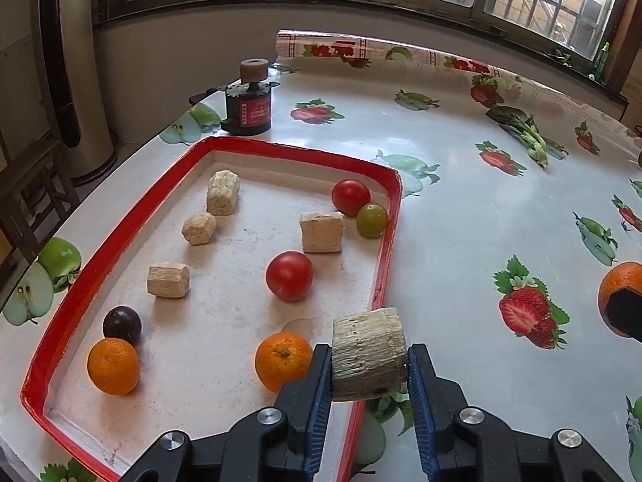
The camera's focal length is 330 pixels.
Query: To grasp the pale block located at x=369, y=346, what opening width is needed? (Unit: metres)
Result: About 0.027 metres across.
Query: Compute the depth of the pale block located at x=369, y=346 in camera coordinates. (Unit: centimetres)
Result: Somewhere near 11.6 centimetres.
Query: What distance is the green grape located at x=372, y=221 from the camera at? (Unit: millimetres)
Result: About 262 millimetres from the camera.
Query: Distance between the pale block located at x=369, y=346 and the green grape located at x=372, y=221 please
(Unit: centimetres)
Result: Just about 16.0 centimetres.
